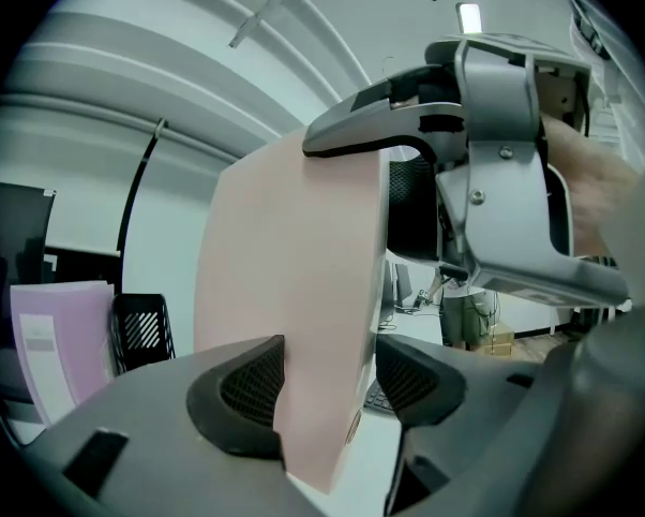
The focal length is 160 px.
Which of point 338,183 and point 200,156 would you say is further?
point 200,156

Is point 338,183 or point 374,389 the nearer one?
point 338,183

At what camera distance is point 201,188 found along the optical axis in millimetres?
644

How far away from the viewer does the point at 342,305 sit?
3.89 inches

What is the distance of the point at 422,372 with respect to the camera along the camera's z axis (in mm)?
60

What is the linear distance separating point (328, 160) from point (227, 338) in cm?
18.3

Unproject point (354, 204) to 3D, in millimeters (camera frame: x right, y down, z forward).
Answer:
(21, -36, 104)

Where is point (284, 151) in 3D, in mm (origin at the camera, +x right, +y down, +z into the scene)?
(-37, -100, 134)

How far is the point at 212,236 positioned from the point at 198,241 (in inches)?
25.07

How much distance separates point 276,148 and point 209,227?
0.388 ft

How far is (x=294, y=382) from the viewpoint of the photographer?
0.104 m

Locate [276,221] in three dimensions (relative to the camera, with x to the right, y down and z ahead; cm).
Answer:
(-3.7, -3.0, 12.6)

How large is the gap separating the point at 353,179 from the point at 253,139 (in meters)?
0.899

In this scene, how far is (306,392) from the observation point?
0.099 metres

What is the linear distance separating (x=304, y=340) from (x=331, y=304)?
0.033 metres

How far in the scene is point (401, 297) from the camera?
4.283 feet

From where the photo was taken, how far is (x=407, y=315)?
44.93 inches

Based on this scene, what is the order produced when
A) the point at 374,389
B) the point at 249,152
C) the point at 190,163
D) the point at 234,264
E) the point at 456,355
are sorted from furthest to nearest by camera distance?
the point at 249,152
the point at 190,163
the point at 374,389
the point at 234,264
the point at 456,355

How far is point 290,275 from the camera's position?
0.378 ft

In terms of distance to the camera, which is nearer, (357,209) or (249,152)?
(357,209)

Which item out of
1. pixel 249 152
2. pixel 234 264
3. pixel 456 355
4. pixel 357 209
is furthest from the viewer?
pixel 249 152

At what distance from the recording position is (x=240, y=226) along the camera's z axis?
0.474 ft

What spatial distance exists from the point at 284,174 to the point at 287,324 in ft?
0.400
